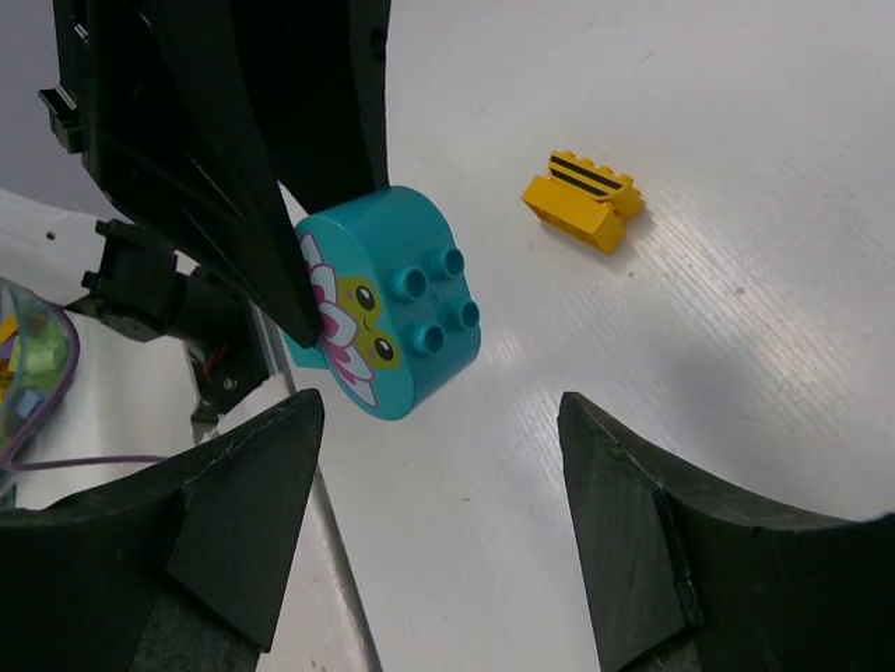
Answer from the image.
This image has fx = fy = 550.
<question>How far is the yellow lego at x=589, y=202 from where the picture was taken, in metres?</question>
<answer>about 0.337 metres</answer>
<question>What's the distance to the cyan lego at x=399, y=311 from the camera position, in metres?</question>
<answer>about 0.142 metres</answer>
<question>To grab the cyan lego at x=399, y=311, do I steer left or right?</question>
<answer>left</answer>
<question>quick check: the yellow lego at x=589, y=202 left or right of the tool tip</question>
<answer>right</answer>
